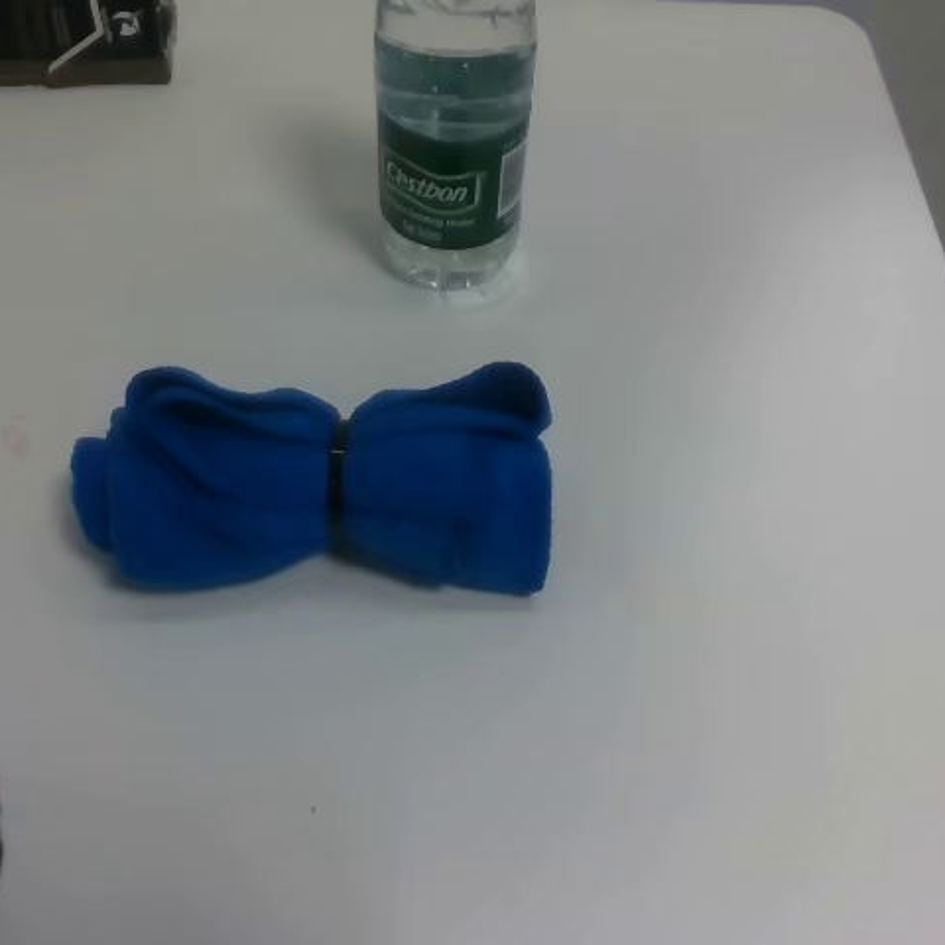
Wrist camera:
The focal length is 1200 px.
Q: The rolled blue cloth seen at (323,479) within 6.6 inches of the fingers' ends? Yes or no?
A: no
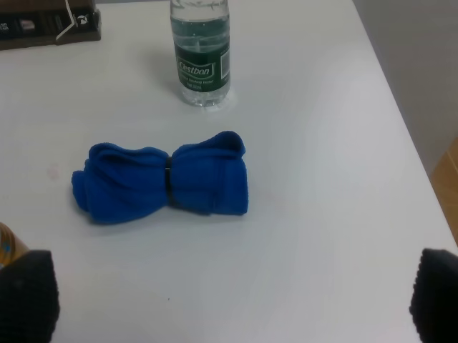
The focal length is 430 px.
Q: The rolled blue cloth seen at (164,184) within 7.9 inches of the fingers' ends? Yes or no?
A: no
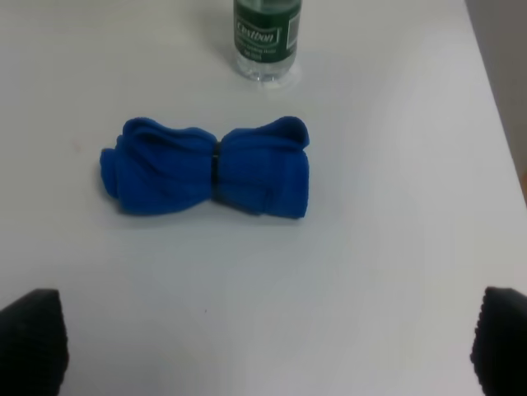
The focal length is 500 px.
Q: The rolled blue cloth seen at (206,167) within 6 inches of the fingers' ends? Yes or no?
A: no
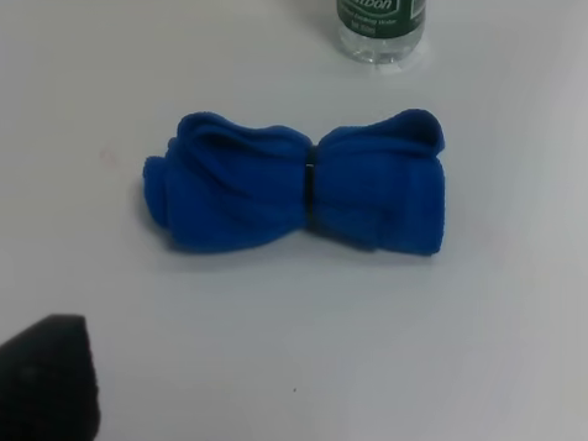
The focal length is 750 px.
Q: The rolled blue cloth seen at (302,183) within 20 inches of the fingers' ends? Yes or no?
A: yes
